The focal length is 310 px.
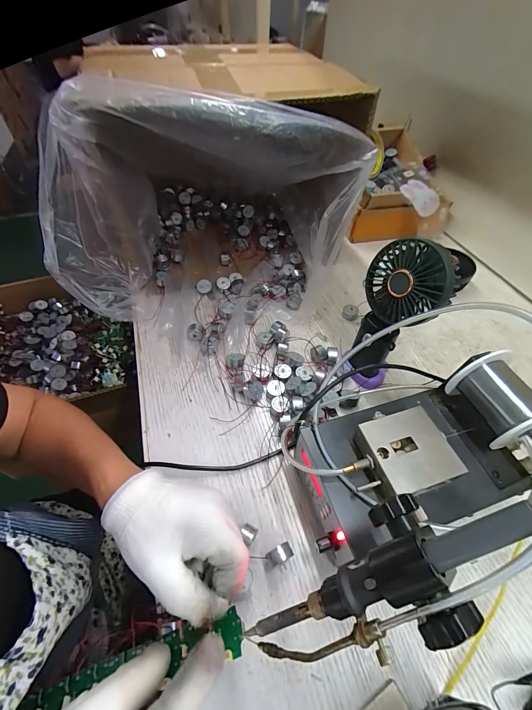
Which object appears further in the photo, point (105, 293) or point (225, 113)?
point (105, 293)

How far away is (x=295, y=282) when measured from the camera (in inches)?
19.70

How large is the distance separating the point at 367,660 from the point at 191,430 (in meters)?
0.256

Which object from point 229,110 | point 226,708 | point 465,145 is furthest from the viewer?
point 465,145

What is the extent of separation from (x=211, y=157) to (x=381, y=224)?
352mm

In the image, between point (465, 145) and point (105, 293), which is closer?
point (105, 293)

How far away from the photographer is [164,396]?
1.279 feet

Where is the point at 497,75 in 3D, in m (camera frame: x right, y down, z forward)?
(0.384, -0.464, 0.512)

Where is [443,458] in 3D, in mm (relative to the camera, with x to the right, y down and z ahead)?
(144, 84, 251)

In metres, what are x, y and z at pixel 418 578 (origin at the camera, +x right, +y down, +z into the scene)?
(0.076, 0.111, 0.155)

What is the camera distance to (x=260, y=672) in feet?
0.791

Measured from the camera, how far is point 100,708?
18.8 centimetres

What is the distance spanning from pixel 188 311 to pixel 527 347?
1.642 ft

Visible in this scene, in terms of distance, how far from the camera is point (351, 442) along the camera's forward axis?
291mm

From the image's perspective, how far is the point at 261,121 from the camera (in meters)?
0.319

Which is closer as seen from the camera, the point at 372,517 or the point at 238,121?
the point at 372,517

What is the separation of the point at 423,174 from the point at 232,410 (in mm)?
541

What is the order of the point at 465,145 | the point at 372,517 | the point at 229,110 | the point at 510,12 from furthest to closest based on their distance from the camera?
1. the point at 465,145
2. the point at 510,12
3. the point at 229,110
4. the point at 372,517

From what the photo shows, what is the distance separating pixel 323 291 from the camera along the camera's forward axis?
1.664 ft

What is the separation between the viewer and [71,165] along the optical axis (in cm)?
33.5

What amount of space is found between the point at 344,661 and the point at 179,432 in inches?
9.88

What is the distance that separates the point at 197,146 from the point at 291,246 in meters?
0.250

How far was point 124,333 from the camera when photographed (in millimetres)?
567
